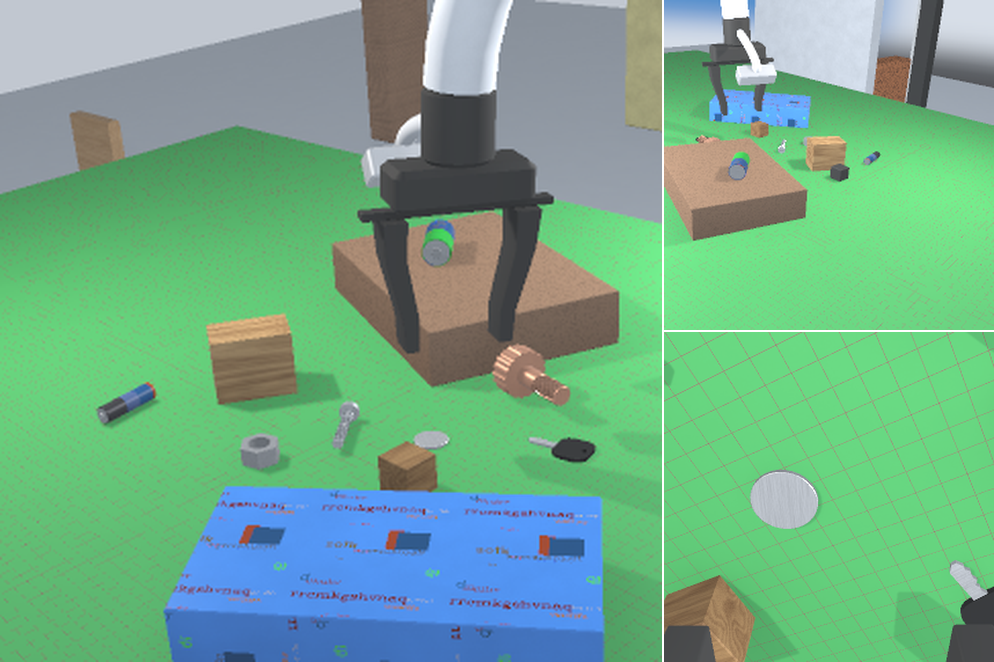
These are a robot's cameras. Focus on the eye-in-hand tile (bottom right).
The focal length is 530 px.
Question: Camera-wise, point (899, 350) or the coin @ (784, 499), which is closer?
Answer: Point (899, 350) is closer to the camera.

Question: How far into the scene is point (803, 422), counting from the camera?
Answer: Roughly 177mm.

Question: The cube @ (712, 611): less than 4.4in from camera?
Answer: no

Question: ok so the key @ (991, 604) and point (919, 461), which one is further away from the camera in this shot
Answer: The key @ (991, 604), by depth.

